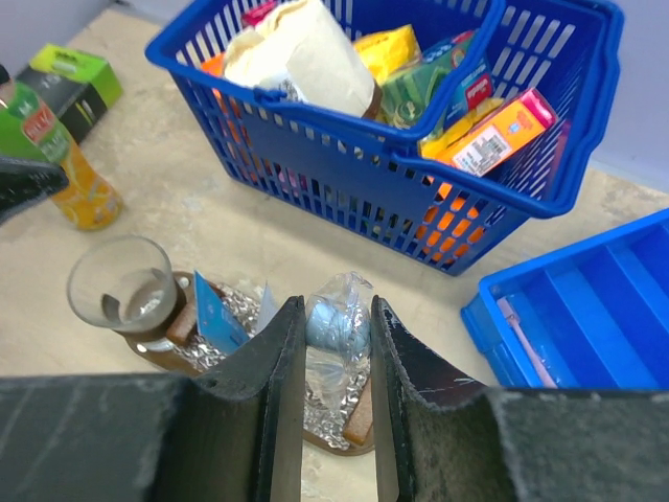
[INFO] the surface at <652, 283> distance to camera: 49.2 cm
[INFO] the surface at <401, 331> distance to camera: 10.8 cm
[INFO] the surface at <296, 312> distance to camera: 12.4 cm
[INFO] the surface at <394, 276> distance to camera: 49.4 cm
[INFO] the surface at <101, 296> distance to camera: 36.5 cm
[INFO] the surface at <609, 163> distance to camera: 59.5 cm
